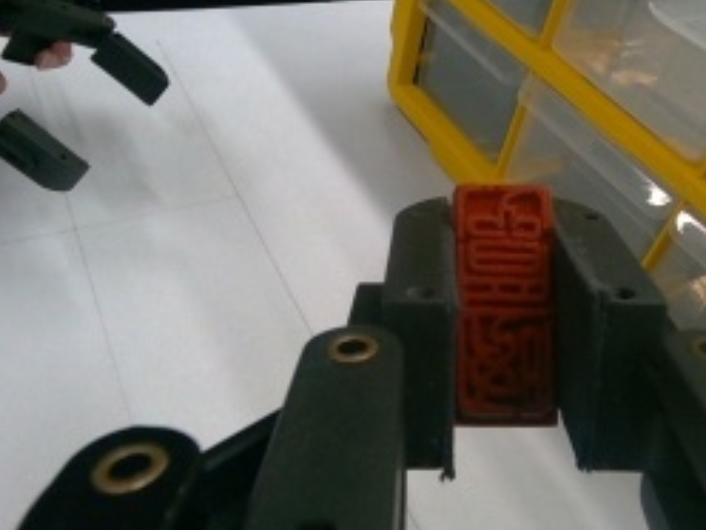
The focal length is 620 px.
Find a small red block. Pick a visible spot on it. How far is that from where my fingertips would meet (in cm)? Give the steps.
Where the fingertips would meet: pixel (488, 256), depth: about 11.2 cm
Small red block: pixel (502, 306), depth: about 9.6 cm
Forward = object depth - fingertip depth = 9.6 - 11.2 = -1.6 cm
Right of the fingertips: about 0.1 cm
Down from the fingertips: about 0.7 cm
Total distance = sqrt(forward^2 + right^2 + down^2) = sqrt((-1.6)^2 + 0.1^2 + 0.7^2) = 1.7 cm
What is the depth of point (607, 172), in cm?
32.1
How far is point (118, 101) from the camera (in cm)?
42.5
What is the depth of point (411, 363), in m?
0.077
